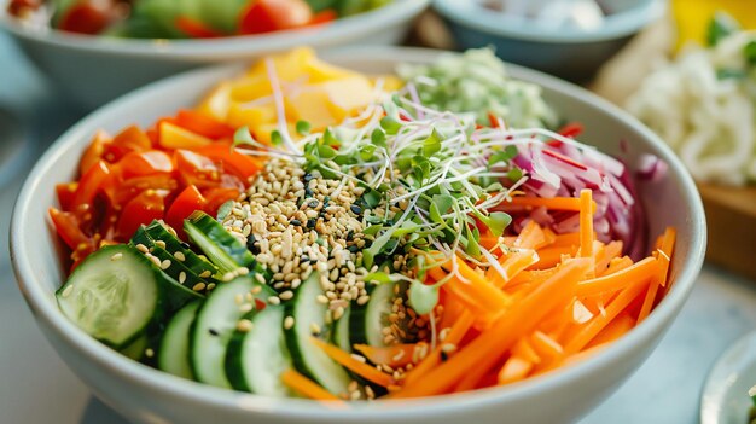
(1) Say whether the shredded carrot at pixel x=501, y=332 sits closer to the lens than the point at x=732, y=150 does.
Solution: yes
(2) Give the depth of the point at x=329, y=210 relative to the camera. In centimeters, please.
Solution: 41.0 cm
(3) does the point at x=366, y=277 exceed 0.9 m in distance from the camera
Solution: no
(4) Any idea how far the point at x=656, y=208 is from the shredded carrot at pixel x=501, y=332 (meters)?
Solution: 0.117 m
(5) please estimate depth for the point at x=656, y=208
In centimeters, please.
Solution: 45.5 cm
